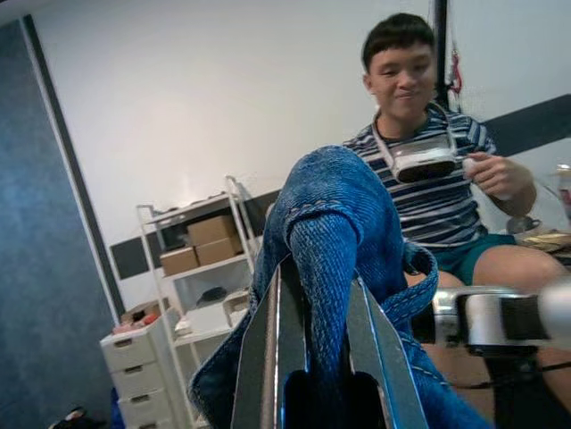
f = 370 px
proximity winner the point at (295,315) vs the point at (387,286):
the point at (295,315)
greater camera distance (the point at (414,67), the point at (337,290)):
the point at (414,67)
distance between the point at (513,349) and the point at (337,290):
34 cm
